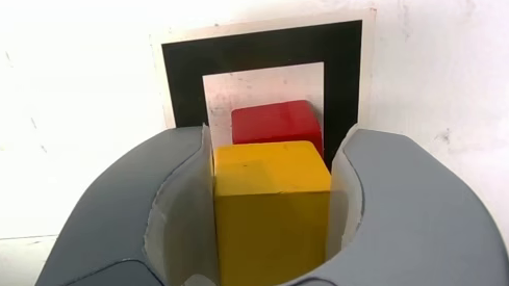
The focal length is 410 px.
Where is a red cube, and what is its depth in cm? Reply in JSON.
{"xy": [277, 123], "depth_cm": 19.0}
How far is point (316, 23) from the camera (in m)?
0.194
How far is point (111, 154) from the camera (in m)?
0.231
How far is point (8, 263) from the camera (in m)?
0.273
